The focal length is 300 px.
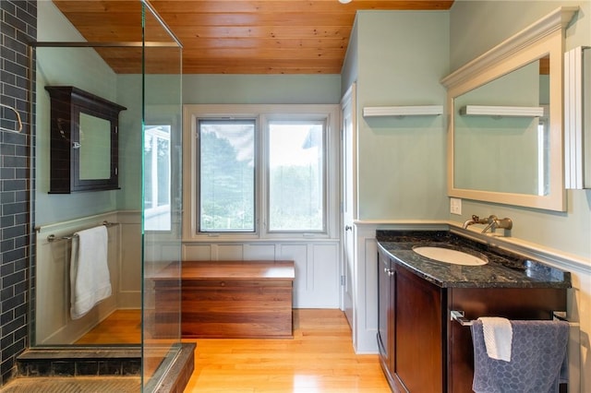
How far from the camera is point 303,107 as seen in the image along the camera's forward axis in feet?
10.3

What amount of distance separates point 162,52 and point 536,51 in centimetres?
226

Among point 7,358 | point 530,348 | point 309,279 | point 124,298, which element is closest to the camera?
point 530,348

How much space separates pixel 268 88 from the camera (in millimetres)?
3182

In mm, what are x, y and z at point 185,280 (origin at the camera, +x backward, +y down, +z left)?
(-2617, 745, 973)

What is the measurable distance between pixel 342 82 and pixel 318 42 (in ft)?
1.74

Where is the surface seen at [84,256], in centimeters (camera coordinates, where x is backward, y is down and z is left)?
(-236, 47, 167)

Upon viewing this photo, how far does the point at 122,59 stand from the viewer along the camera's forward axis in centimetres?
247

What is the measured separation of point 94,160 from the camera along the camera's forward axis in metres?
2.52

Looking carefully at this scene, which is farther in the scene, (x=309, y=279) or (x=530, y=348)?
(x=309, y=279)

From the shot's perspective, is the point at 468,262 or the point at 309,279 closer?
the point at 468,262

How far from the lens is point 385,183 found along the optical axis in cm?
234

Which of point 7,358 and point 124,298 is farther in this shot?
point 124,298

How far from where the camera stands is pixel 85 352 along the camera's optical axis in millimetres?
2035

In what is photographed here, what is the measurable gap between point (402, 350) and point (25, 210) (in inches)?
104

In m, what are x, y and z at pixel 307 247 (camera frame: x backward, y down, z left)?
(-3.21, 0.55, -0.13)

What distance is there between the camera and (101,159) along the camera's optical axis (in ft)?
8.42

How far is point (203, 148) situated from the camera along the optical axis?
3.23 meters

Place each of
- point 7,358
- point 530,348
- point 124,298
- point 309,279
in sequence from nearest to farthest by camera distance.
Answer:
point 530,348
point 7,358
point 124,298
point 309,279

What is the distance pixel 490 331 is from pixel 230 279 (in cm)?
199

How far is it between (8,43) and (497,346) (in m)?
3.22

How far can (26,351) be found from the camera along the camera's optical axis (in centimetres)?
205

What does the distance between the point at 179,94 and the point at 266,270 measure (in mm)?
1706
